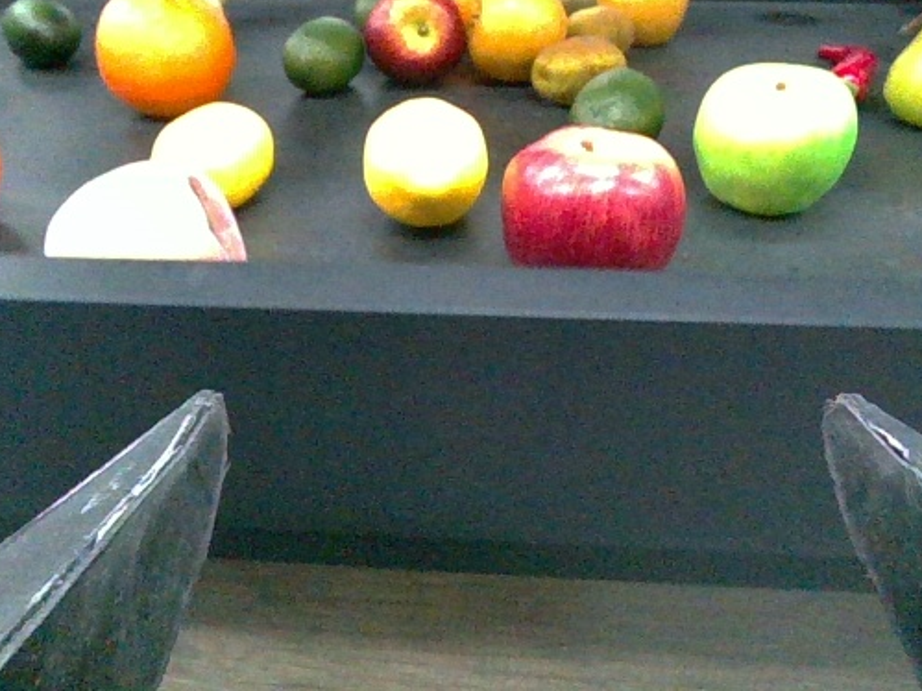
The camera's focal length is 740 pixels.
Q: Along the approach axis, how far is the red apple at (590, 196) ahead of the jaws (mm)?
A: 199 millimeters.
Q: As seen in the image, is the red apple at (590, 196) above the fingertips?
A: Yes.
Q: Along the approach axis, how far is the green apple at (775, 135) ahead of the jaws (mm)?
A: 286 millimeters.
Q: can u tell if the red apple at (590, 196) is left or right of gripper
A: Right.
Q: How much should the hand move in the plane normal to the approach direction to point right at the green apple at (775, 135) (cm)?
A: 15.4 centimeters right / 6.7 centimeters down.
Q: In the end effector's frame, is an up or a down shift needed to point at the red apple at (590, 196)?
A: Down.
